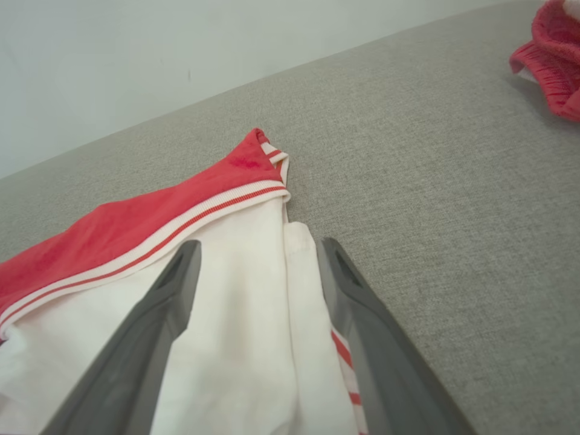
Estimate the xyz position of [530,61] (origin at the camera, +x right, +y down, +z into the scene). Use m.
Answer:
(0.149, -0.097, 0.194)

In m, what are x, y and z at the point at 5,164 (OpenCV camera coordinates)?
(-0.619, -0.117, 0.599)

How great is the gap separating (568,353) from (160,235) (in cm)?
18.6

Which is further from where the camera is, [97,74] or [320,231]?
[97,74]

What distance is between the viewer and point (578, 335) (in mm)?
105

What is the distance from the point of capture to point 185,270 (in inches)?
3.54

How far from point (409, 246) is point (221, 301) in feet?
0.304

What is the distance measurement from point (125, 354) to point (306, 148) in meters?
0.181

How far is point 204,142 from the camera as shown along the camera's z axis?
26.9 cm

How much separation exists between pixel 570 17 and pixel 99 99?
25.52 inches

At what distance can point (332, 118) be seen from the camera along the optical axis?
0.777 feet

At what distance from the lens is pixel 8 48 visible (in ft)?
1.573

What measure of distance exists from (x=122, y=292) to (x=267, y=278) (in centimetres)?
7.9

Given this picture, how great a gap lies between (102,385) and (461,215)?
156 mm

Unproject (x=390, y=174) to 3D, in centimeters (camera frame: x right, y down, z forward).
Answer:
(5.8, -2.4, 17.7)

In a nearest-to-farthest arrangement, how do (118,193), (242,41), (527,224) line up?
(527,224)
(118,193)
(242,41)

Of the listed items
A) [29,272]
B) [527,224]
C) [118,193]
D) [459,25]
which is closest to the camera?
[527,224]

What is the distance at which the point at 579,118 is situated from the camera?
0.527ft

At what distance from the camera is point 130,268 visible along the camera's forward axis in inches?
6.19

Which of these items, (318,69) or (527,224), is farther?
(318,69)

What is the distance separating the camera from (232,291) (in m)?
0.141

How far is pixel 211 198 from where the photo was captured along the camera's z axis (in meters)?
0.174
